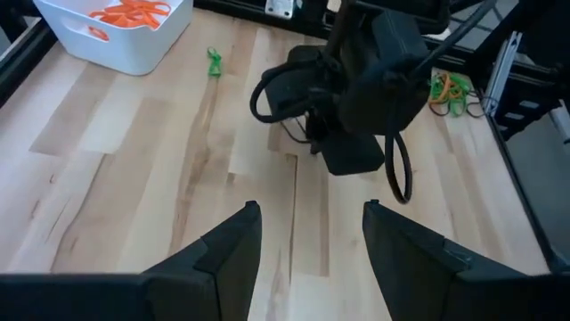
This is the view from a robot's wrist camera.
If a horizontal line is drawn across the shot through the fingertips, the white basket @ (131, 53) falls above it.
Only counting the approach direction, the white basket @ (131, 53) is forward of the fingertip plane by 11.8 in.
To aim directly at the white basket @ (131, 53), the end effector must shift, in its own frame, up.
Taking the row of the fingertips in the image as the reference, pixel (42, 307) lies below it.
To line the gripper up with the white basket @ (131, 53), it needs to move 8.4 in to the left.
